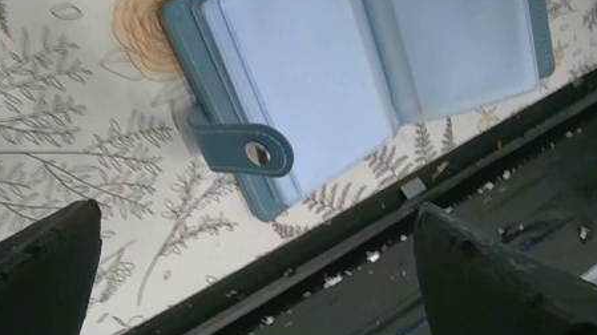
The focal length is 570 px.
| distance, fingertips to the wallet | 123 millimeters. |
